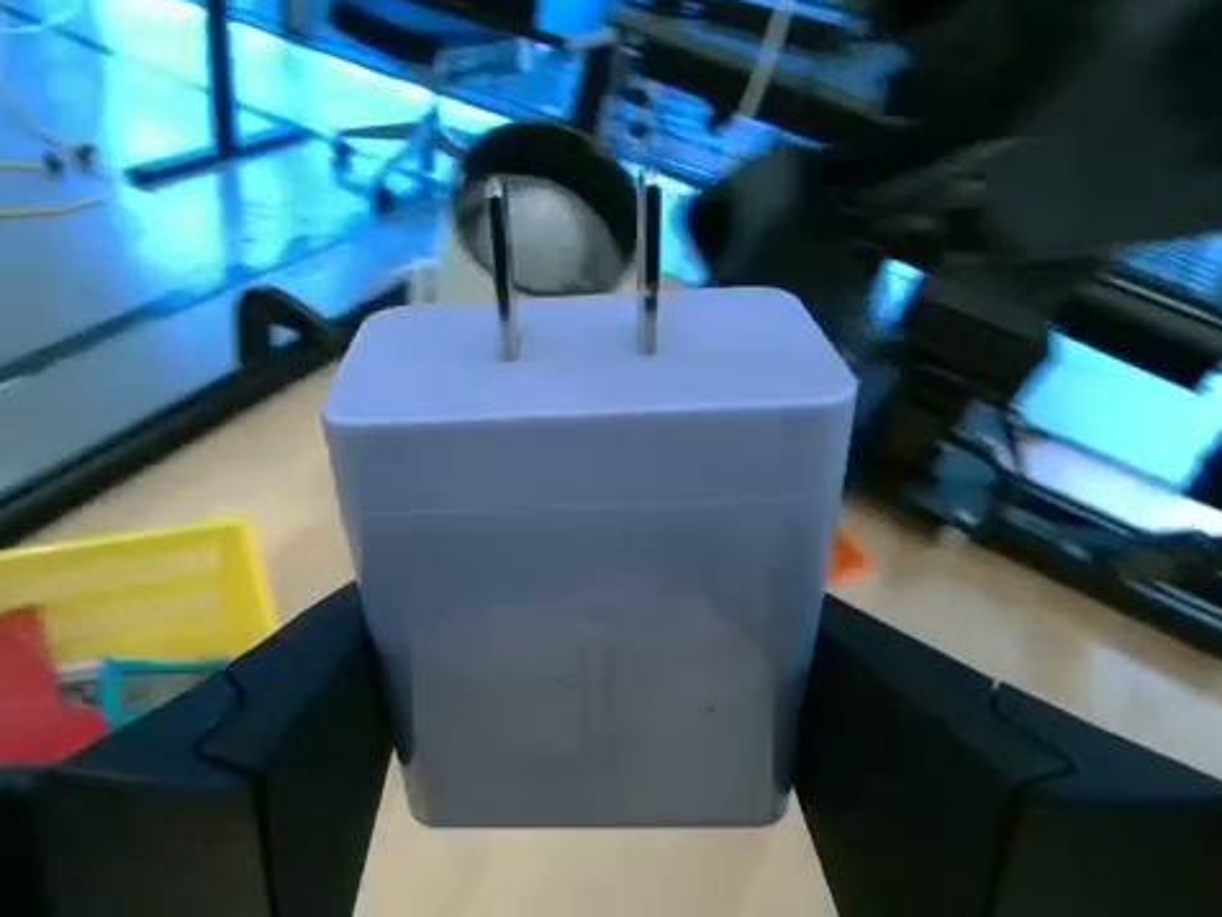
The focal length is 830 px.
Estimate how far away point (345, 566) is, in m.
0.450
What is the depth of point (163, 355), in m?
1.962
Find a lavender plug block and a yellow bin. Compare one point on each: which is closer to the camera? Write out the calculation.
Lavender plug block: pixel (586, 548), depth ~ 7.7 cm
Yellow bin: pixel (57, 622), depth ~ 37.2 cm
Comparison: 7.7 < 37.2
Closer to the camera: lavender plug block
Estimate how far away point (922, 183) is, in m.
0.209
